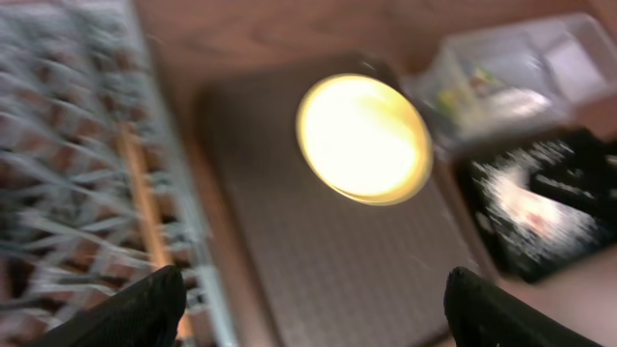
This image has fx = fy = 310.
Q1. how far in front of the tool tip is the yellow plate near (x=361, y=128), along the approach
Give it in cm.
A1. 35.6

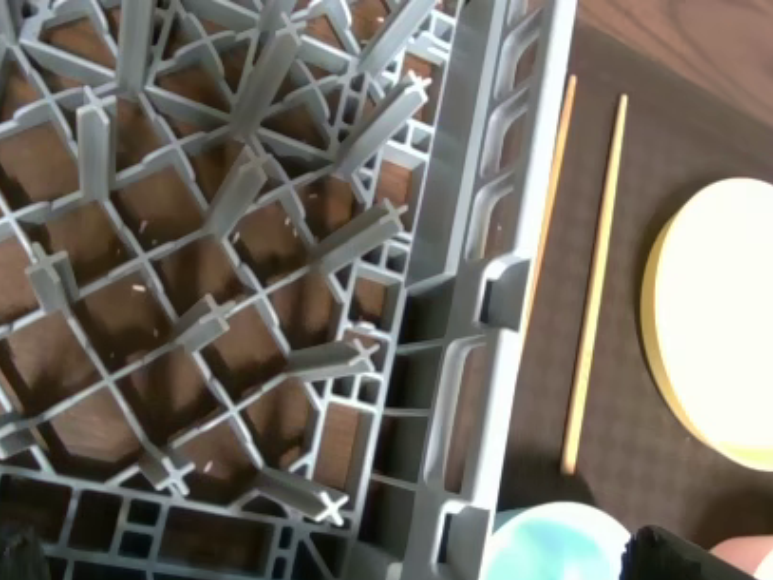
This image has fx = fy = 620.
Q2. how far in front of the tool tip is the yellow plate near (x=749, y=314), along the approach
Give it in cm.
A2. 30.5

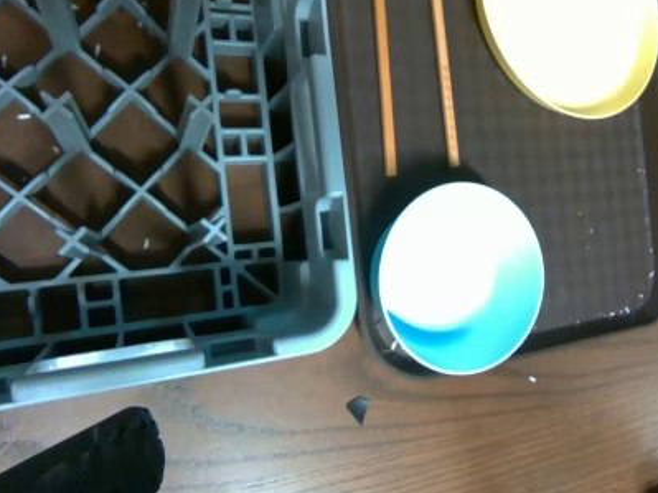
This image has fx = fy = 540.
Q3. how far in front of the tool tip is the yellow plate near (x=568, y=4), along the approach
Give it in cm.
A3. 40.9

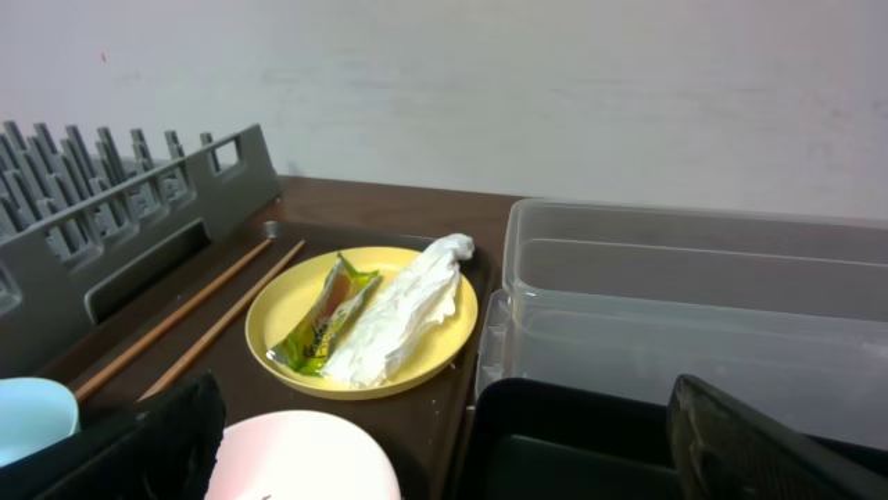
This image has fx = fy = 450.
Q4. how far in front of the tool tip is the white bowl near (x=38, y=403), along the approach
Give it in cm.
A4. 12.8

